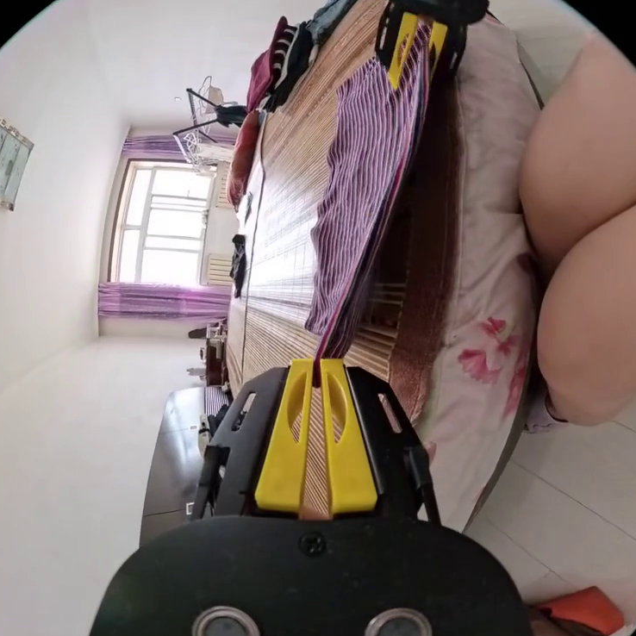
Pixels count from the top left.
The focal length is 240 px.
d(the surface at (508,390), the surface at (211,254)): 14.2 ft
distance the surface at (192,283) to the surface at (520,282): 14.7 ft
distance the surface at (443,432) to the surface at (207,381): 8.4 ft
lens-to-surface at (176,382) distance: 7.9 ft
